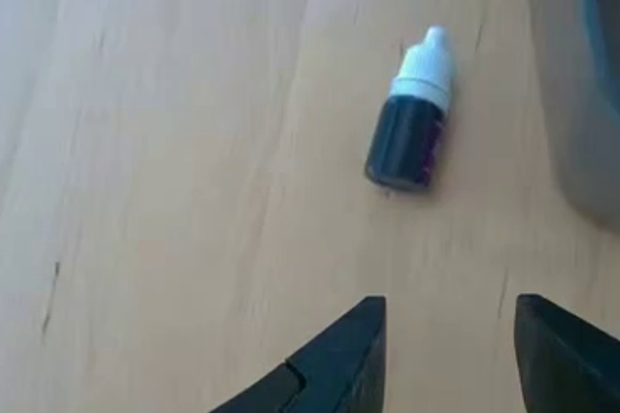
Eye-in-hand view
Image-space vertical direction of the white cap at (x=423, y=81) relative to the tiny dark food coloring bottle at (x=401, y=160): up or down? Up
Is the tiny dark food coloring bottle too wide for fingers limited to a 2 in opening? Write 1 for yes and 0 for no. 0
